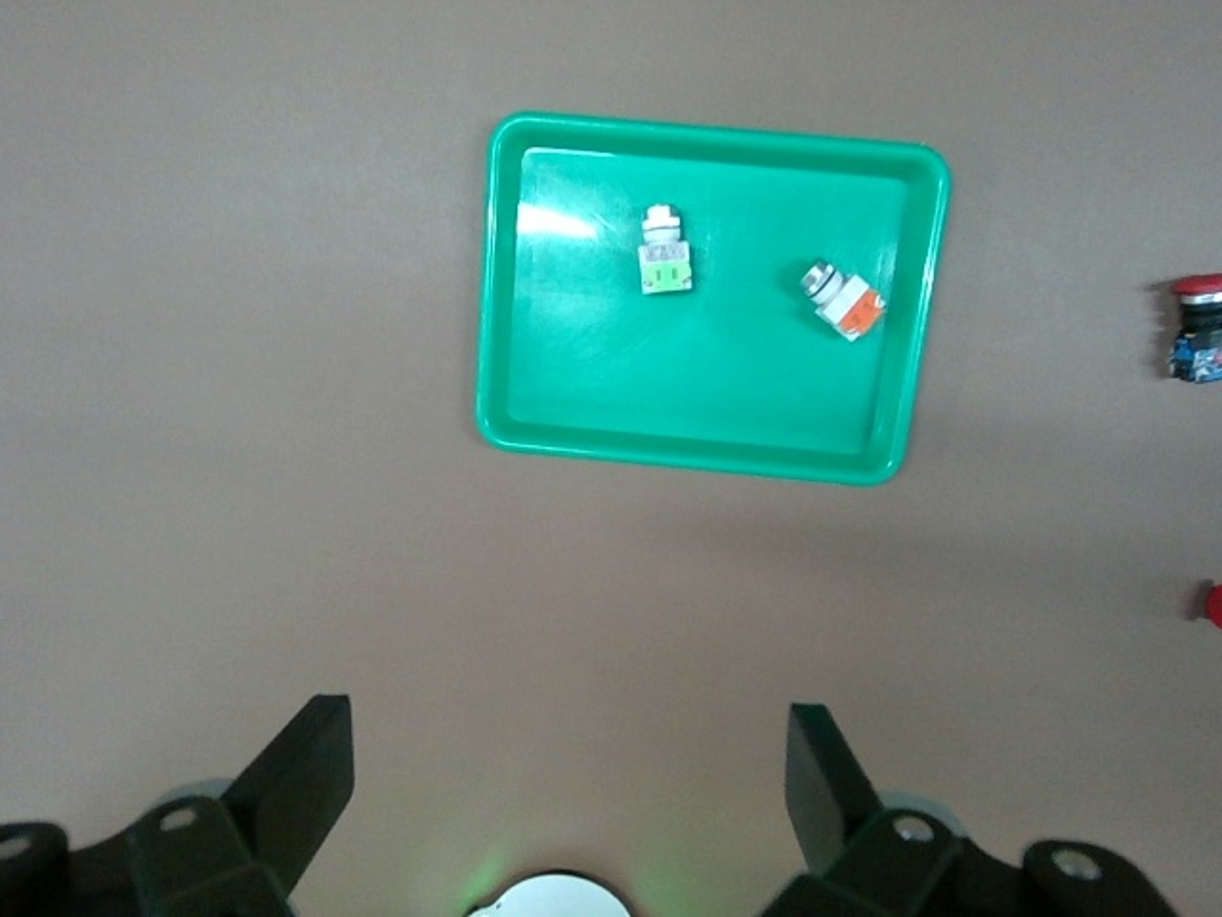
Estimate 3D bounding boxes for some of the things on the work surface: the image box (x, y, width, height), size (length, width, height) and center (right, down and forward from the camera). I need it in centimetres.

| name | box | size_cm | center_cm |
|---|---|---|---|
| green plastic tray | [475, 113, 476, 372] | [33.6, 25.2, 2.2] | [7.0, -11.8, 57.2] |

